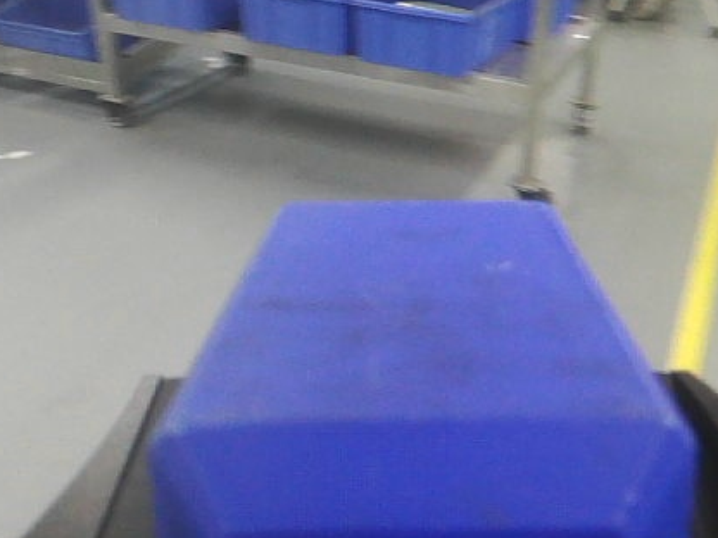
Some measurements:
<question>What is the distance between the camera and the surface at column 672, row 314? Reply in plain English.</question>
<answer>From the viewpoint of this photo, the surface at column 672, row 314 is 1.91 meters away.</answer>
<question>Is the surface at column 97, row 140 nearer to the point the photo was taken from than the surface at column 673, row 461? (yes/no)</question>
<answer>no</answer>
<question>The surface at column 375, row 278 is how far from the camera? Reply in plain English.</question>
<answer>The surface at column 375, row 278 sits 0.10 meters from the camera.</answer>
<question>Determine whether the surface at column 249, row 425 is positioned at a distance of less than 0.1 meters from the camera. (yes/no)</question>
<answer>yes</answer>
